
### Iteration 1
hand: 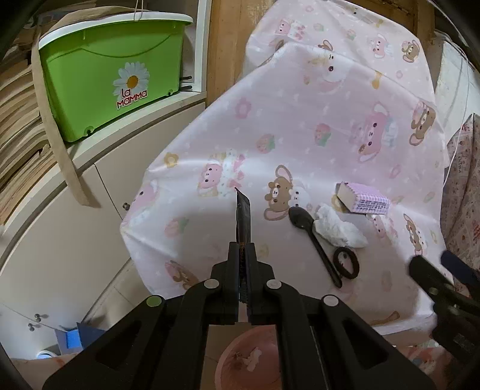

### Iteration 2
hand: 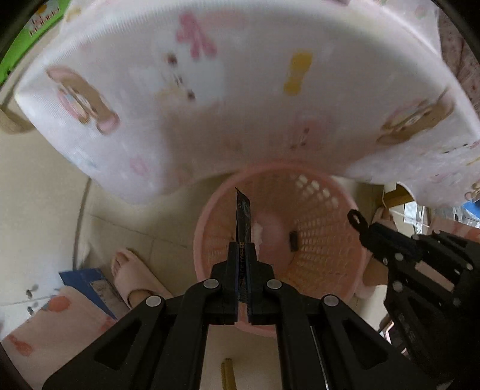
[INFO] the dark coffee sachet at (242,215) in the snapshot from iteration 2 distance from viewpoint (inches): 5.9
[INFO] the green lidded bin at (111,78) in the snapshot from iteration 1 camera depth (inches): 10.5
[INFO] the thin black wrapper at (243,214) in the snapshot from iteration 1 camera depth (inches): 6.0
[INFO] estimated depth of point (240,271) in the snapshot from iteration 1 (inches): 3.8
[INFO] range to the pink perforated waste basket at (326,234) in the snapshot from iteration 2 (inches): 12.2
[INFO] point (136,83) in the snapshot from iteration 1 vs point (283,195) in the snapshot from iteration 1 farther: point (136,83) in the snapshot from iteration 1
